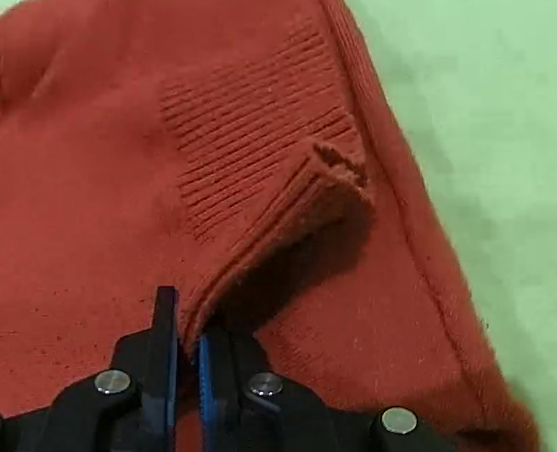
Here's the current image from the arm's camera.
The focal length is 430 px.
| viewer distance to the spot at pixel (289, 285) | 10.6 cm |
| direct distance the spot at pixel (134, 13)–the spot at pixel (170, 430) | 14.2 cm |
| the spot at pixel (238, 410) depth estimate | 7.6 cm |
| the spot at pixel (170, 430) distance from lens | 7.0 cm |
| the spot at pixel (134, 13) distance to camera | 14.3 cm |
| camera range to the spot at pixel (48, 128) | 15.8 cm |
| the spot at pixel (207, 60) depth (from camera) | 12.9 cm |
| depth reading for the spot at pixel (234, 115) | 11.9 cm |
